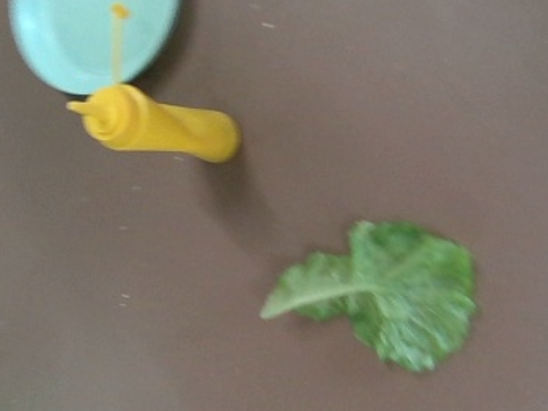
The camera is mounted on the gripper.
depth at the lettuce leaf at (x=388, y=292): 0.474 meters
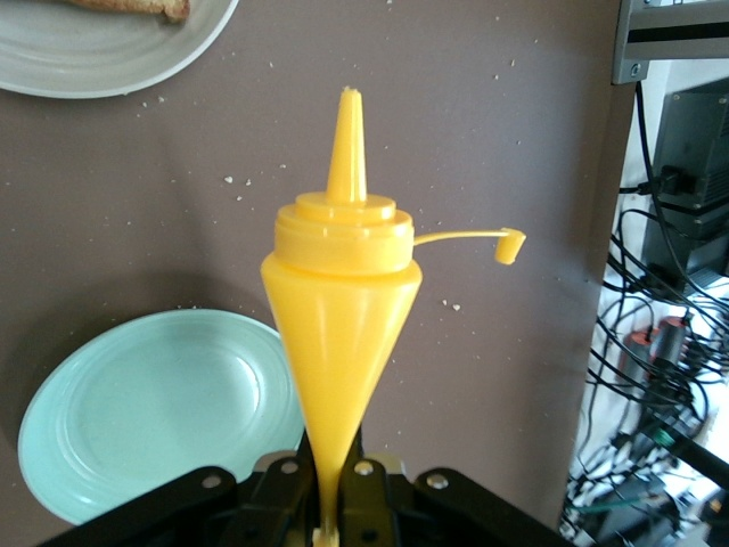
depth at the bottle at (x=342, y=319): 0.111 meters
